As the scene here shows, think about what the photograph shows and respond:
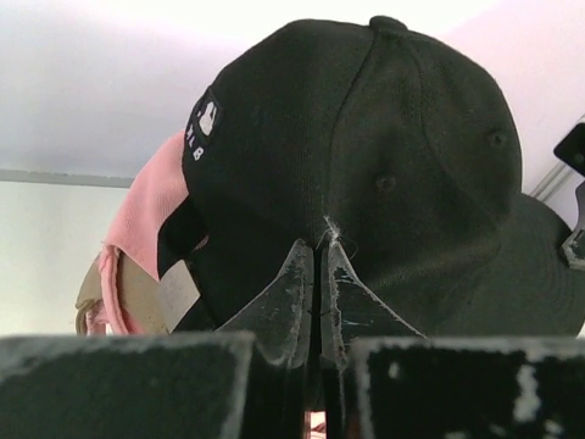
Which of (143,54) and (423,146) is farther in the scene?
(143,54)

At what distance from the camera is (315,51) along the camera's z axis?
0.156m

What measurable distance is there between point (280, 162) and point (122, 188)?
0.687 metres

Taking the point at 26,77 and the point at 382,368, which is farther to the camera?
the point at 26,77

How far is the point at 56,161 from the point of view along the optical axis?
29.54 inches

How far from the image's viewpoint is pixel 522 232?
262 millimetres

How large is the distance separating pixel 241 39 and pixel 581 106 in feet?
2.223

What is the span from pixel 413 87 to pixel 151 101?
59.3cm

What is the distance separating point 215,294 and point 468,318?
0.388 ft

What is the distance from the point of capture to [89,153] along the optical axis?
74.9cm

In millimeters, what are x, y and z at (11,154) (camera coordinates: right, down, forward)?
(-417, -98, 725)

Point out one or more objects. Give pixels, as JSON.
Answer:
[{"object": "tan hat", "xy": [96, 293]}]

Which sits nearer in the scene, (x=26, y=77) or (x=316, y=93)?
(x=316, y=93)

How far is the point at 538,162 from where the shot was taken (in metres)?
0.990

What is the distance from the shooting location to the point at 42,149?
727 millimetres

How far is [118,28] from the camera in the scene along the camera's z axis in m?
0.604

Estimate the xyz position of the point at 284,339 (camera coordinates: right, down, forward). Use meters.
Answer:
(-0.001, 0.019, 0.076)

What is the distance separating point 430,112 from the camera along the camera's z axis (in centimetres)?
17.8
